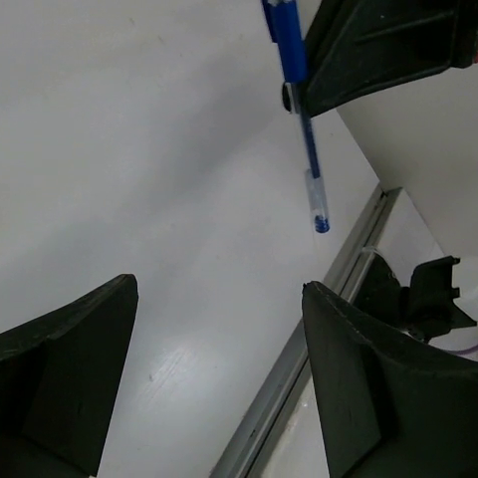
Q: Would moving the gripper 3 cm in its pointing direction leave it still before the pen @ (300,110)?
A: yes
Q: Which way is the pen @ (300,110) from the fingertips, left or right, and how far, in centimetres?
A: right 3.5 cm
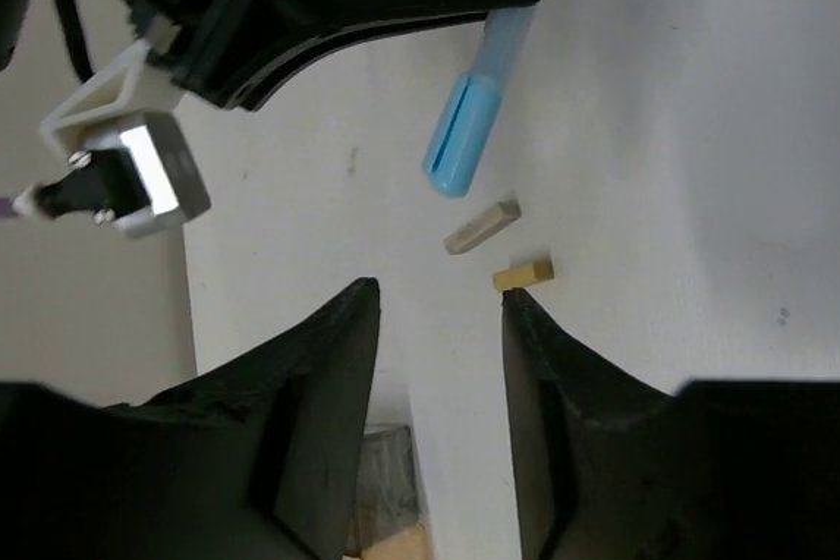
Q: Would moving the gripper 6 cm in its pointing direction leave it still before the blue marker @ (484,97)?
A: yes
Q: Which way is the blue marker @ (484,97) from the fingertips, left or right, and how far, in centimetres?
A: right 1.3 cm
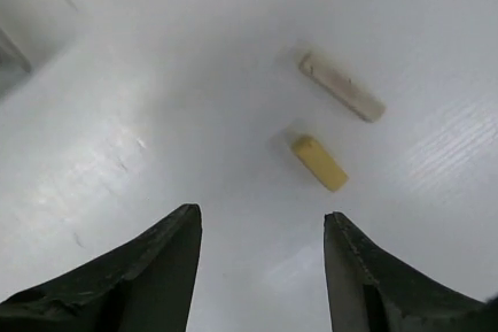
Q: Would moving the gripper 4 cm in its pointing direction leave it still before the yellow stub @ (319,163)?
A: yes
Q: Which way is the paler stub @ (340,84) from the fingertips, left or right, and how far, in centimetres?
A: right 4.0 cm
